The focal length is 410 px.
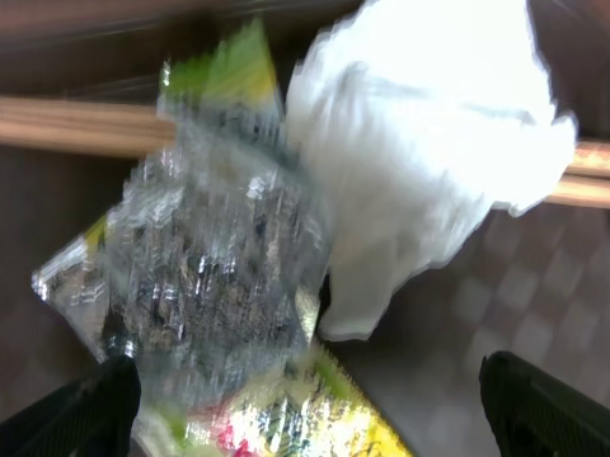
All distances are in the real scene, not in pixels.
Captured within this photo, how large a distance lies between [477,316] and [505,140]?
60 millimetres

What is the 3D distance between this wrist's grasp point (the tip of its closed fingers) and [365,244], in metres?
0.035

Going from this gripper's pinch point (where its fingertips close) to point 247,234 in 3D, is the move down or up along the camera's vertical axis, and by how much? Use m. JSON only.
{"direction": "up", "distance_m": 0.033}

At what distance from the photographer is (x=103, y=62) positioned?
133 millimetres

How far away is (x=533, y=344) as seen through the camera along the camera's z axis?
0.133 metres

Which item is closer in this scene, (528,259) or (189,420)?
(189,420)

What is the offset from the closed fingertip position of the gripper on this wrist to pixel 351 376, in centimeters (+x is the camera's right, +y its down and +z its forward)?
(1.4, 1.2, 3.2)

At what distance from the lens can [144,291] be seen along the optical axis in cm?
9.1

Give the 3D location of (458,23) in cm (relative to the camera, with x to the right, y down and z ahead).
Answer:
(3.9, -5.3, 10.5)

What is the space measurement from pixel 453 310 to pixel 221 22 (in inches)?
4.81

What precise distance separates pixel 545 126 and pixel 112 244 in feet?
0.358

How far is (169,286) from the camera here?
9.0 cm

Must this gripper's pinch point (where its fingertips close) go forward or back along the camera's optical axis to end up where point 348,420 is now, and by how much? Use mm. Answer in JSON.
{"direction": "forward", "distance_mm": 20}

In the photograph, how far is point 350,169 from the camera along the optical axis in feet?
0.331

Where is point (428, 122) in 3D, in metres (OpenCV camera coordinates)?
(0.030, -0.026, 0.099)

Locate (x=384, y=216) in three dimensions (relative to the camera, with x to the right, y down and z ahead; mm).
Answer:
(20, -3, 104)

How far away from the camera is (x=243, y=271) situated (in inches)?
3.47

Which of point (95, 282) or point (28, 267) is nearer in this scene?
point (95, 282)

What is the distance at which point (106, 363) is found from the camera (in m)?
0.086

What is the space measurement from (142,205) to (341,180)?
0.151 ft

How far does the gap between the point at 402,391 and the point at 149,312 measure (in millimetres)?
81

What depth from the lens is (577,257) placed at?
139mm

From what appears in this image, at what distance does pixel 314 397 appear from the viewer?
11.4 centimetres

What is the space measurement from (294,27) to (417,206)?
0.080 m

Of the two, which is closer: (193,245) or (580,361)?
(193,245)
